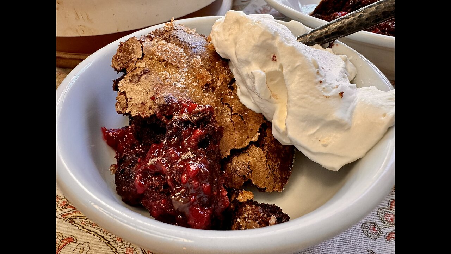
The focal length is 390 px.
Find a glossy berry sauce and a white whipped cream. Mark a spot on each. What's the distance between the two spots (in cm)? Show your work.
Glossy berry sauce: at (172, 164), depth ≈ 15.1 cm
White whipped cream: at (302, 90), depth ≈ 15.3 cm
Gap in the image plane ≈ 5.9 cm
Depth gap = 15.3 - 15.1 = 0.2 cm
Distance = √(gap in the image plane² + depth gap²) = √(5.9² + 0.2²) = 5.9 cm
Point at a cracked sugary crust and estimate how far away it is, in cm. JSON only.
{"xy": [202, 86], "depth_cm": 17.4}
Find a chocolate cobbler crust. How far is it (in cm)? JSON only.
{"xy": [191, 136], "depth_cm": 15.7}
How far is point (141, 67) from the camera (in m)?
0.178
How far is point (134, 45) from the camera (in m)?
0.183
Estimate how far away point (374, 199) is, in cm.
13.4
